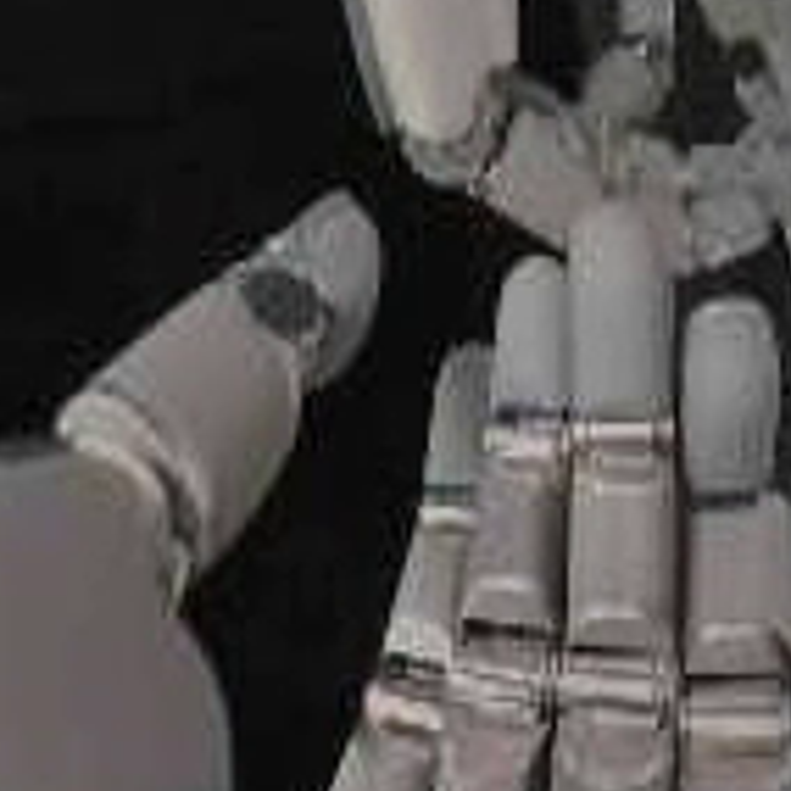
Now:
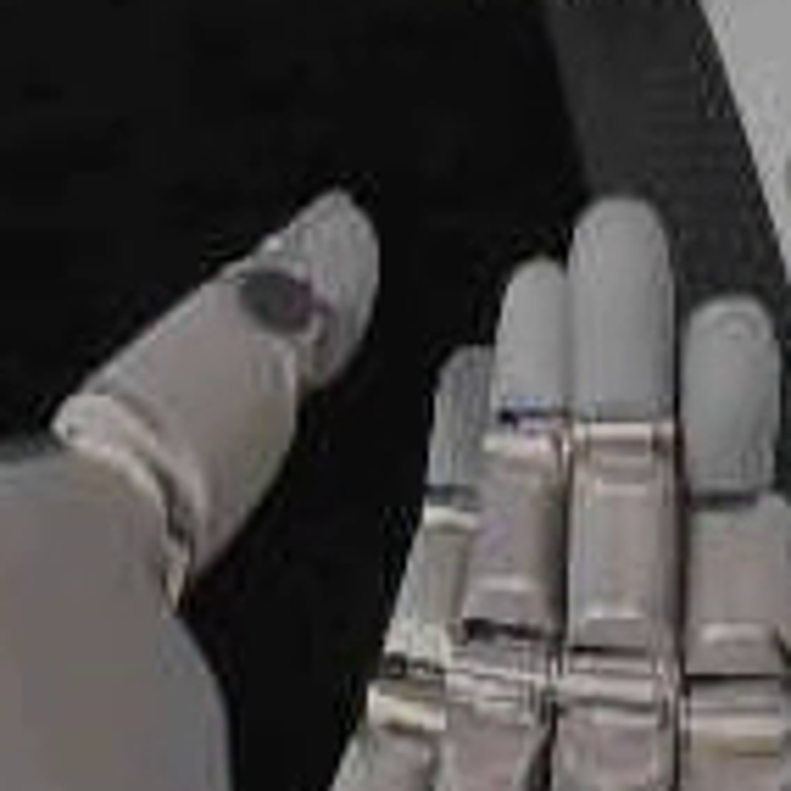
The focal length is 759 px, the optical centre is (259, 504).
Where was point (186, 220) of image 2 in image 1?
[212, 197]
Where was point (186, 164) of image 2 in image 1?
[213, 142]
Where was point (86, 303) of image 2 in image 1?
[111, 276]
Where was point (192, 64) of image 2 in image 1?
[220, 43]
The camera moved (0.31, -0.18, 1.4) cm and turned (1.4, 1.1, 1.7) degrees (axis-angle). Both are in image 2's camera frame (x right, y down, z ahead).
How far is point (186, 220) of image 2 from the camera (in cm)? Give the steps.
Match in image 1: (212, 197)
Lens distortion: too large to triangulate
Depth ~ 81.0 cm
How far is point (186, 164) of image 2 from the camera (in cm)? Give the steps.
Match in image 1: (213, 142)
Lens distortion: too large to triangulate
Depth ~ 83.9 cm
